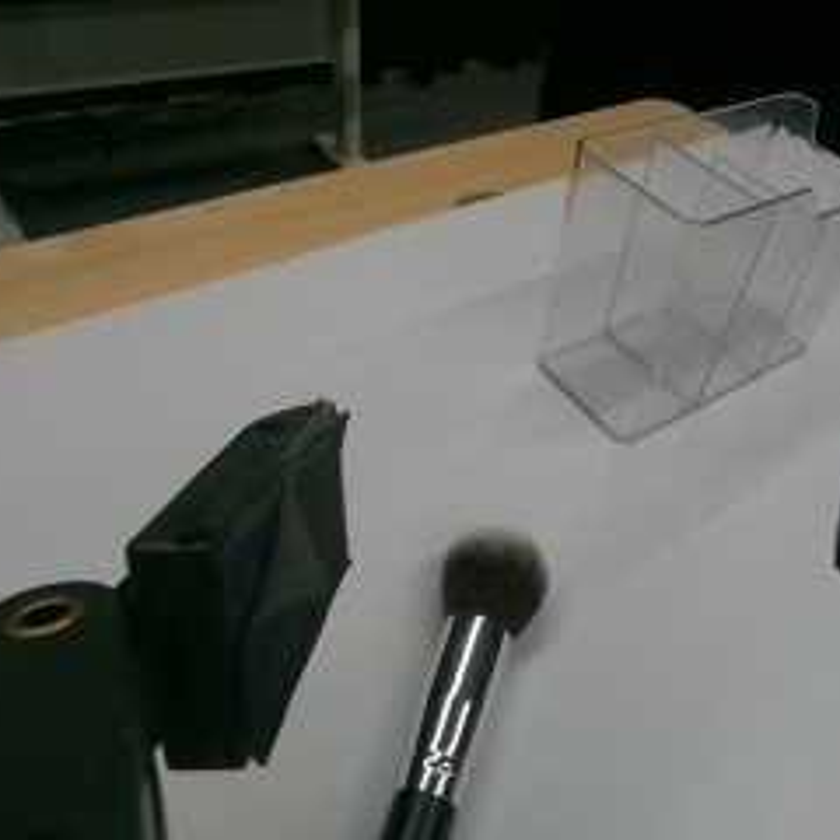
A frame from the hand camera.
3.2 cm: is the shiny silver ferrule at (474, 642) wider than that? no
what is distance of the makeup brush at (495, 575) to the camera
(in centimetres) Around 23 cm.
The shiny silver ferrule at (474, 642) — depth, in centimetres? Approximately 22 cm.
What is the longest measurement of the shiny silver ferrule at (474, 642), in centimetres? It's about 5 cm long.
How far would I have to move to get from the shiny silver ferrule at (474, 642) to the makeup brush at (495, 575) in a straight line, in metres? Around 0.02 m.
